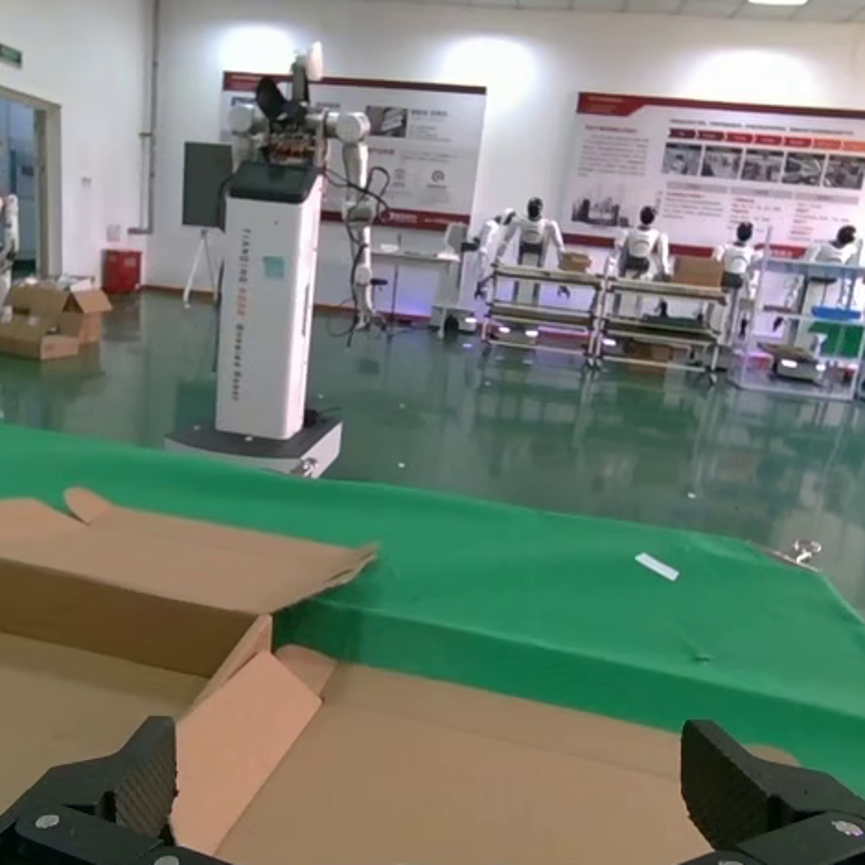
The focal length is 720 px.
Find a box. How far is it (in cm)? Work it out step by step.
Pixel: (691, 271)
Edges: (675, 269), (722, 274)
Apparent size = sqrt((722 - 675)^2 + (274 - 269)^2) = 47 px
Real size ≈ 35.6 cm
Depth = focal length * real size / apparent size = 720 * 35.6 / 47 = 545.4 cm
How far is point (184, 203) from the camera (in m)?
6.512
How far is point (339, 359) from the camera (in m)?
5.165
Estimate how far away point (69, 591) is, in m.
0.479
